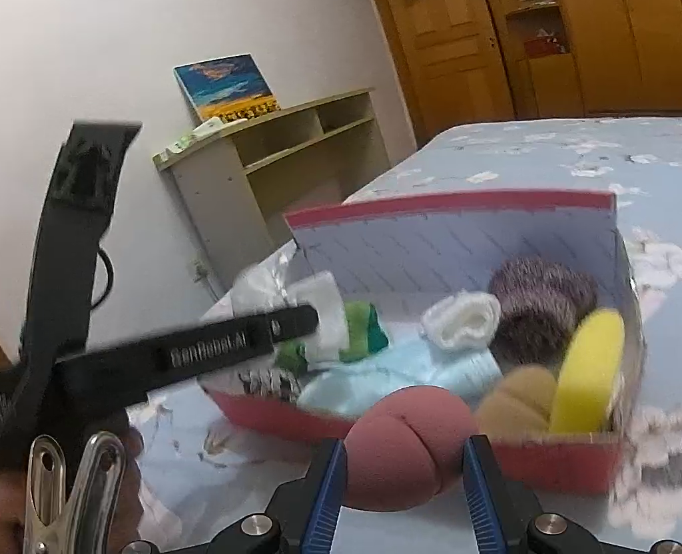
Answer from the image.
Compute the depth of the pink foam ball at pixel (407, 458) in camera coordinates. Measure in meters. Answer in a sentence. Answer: By my estimate, the pink foam ball at pixel (407, 458) is 0.113 m from the camera.
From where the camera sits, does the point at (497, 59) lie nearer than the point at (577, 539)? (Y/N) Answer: N
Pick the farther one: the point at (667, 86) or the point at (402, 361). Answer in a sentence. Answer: Between the point at (667, 86) and the point at (402, 361), the one lying at greater depth is the point at (667, 86).
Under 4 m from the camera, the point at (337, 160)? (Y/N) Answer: Y
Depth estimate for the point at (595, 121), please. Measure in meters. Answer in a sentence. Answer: From the viewpoint of this photo, the point at (595, 121) is 0.977 m away.
